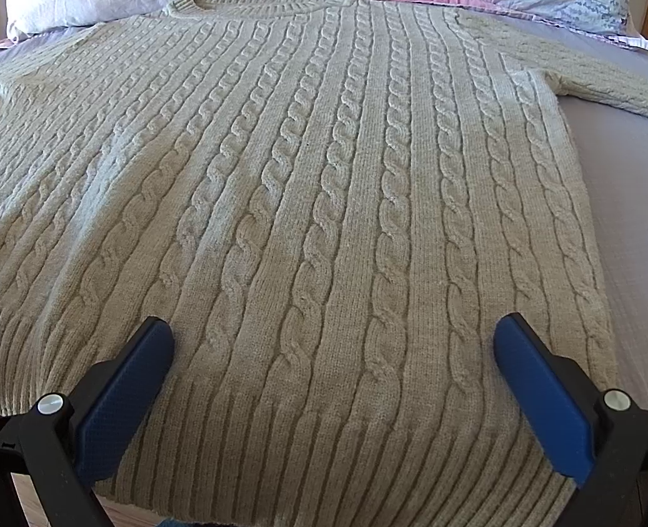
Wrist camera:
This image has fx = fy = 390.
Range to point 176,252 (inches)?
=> about 5.0in
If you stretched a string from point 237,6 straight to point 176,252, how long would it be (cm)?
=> about 35.0cm
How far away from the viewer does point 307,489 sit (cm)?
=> about 8.5cm
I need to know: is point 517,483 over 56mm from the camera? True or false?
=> true
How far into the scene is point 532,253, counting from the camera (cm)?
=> about 11.9cm
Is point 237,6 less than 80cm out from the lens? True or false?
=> true
